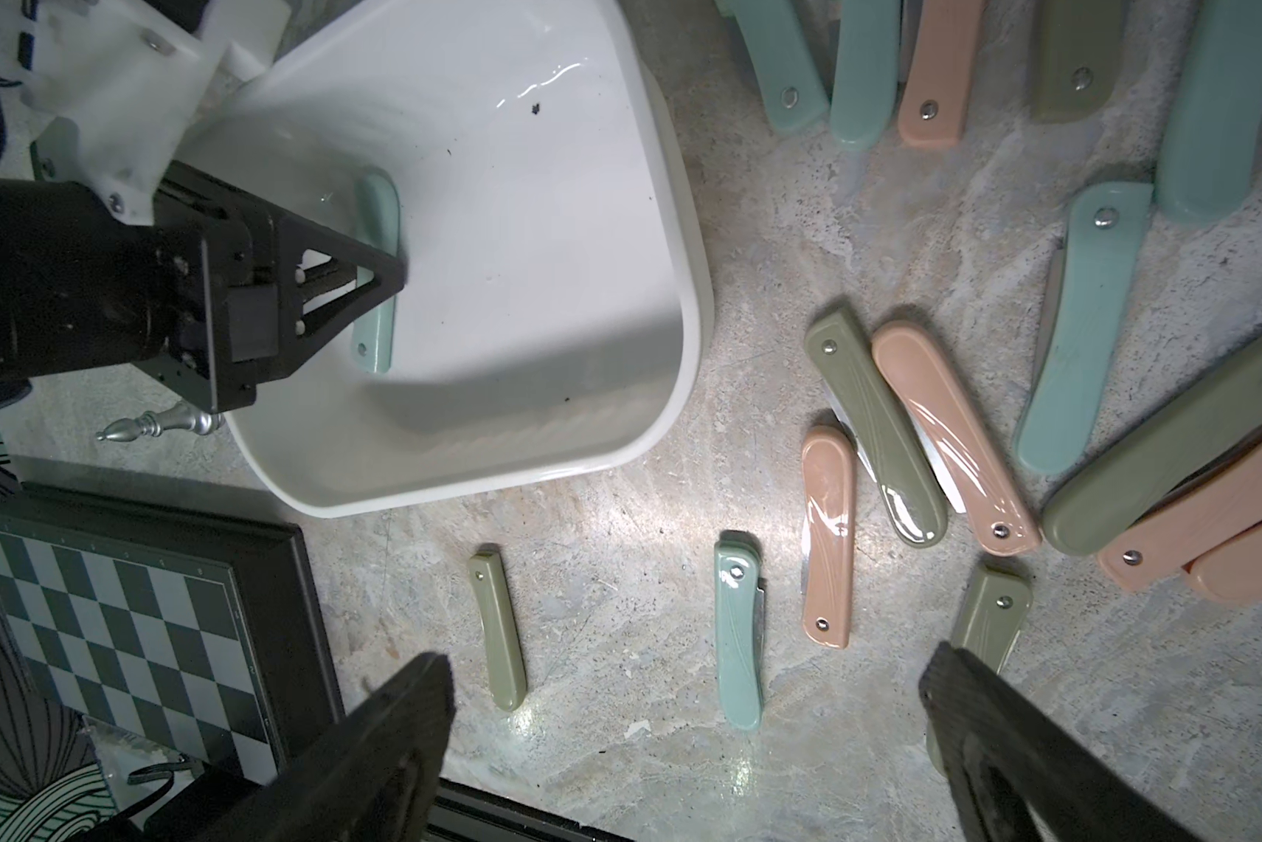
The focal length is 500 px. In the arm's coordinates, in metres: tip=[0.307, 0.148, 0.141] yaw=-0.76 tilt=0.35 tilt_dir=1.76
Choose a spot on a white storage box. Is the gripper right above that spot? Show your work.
White storage box: pixel (538, 262)
Going straight down, the gripper lands at: (770, 433)
Error right in the image ≈ -0.111 m
Error up in the image ≈ 0.068 m
Image right, in the arm's axes = (cos(yaw), sin(yaw)) = (cos(-0.76), sin(-0.76)) = (0.725, -0.689)
Image up, in the arm's axes = (-sin(yaw), cos(yaw)) = (0.689, 0.725)
Move = error right × image right + error up × image up = -0.111 × (0.725, -0.689) + 0.068 × (0.689, 0.725) = (-0.034, 0.126) m
New position = tip + move = (0.307, 0.148) + (-0.034, 0.126) = (0.273, 0.274) m
Length of the move = √((-0.034)² + 0.126²) = 0.131 m
Lined up (within 0.02 m)? 0.131 ≥ 0.02, so no
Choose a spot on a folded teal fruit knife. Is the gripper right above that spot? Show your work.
Folded teal fruit knife: pixel (374, 209)
Going straight down, the gripper lands at: (770, 433)
Error right in the image ≈ -0.200 m
Error up in the image ≈ 0.091 m
Image right, in the arm's axes = (cos(yaw), sin(yaw)) = (cos(-0.76), sin(-0.76)) = (0.725, -0.689)
Image up, in the arm's axes = (-sin(yaw), cos(yaw)) = (0.689, 0.725)
Move = error right × image right + error up × image up = -0.200 × (0.725, -0.689) + 0.091 × (0.689, 0.725) = (-0.082, 0.204) m
New position = tip + move = (0.307, 0.148) + (-0.082, 0.204) = (0.225, 0.352) m
Length of the move = √((-0.082)² + 0.204²) = 0.220 m
Lined up (within 0.02 m)? 0.220 ≥ 0.02, so no
